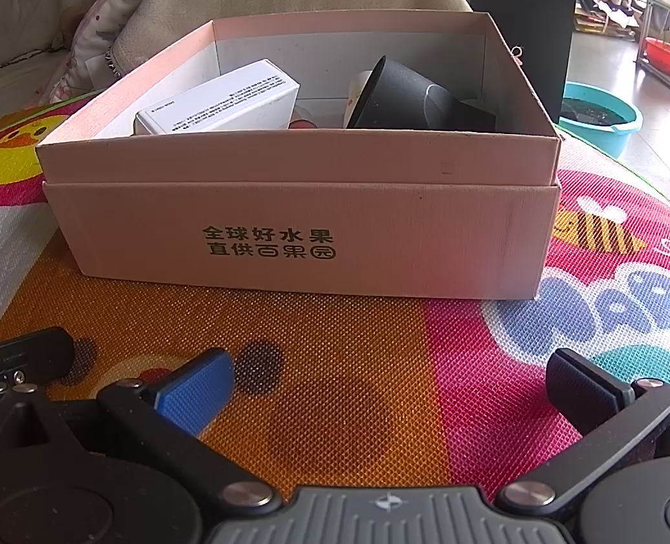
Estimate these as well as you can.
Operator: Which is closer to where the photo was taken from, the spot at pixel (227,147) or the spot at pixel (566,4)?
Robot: spot at pixel (227,147)
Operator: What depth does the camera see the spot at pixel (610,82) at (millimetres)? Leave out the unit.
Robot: 1856
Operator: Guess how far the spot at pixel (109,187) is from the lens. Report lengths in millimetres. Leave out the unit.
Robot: 167
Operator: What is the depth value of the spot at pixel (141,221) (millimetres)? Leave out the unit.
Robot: 175
